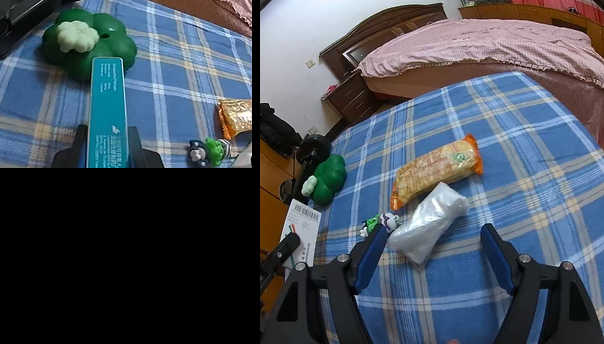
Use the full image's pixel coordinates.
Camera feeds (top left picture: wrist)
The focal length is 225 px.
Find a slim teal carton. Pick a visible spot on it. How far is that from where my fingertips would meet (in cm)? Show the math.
Where the fingertips would meet: at (109, 133), depth: about 13.1 cm
Slim teal carton: at (107, 125), depth: about 10.4 cm
Forward = object depth - fingertip depth = 10.4 - 13.1 = -2.7 cm
Right of the fingertips: about -0.1 cm
Down from the fingertips: about -1.1 cm
Total distance = sqrt(forward^2 + right^2 + down^2) = sqrt((-2.7)^2 + (-0.1)^2 + (-1.1)^2) = 2.9 cm
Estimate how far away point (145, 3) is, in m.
0.33
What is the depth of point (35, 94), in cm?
18.9
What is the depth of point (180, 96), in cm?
23.1
